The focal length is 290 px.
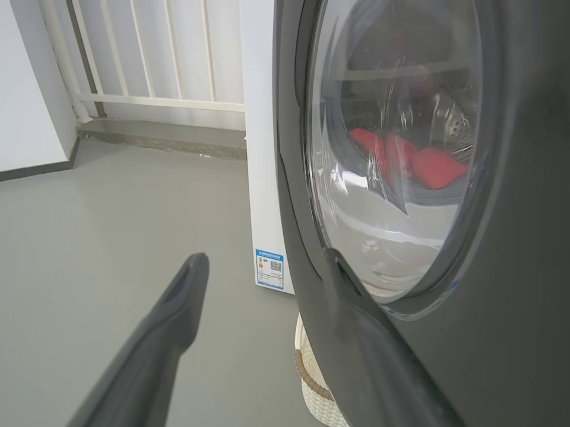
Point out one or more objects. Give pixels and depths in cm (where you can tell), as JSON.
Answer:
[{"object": "door", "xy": [547, 237]}, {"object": "railing", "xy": [175, 103], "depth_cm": 124.0}]

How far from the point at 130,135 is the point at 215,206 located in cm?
69.0

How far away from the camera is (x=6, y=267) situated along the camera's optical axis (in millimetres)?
741

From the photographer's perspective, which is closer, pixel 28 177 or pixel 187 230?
pixel 187 230

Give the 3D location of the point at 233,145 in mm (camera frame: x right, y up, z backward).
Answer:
(-224, 290, -1230)

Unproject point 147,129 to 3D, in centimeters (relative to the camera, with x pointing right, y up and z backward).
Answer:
(-66.5, 40.5, -136.0)

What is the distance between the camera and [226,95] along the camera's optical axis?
1.184m

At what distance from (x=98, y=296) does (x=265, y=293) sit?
1.311ft

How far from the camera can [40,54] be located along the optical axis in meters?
1.046

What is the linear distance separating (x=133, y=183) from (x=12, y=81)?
1.860ft

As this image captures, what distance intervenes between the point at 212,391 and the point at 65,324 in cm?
37.2

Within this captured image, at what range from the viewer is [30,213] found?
3.155ft

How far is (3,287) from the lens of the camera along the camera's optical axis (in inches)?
26.72

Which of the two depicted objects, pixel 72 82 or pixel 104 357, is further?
pixel 72 82

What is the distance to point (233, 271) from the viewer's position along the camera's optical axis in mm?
746

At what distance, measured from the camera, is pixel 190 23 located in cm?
105.3

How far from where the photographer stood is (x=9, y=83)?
97.6 cm

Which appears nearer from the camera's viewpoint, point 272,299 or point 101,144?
point 272,299
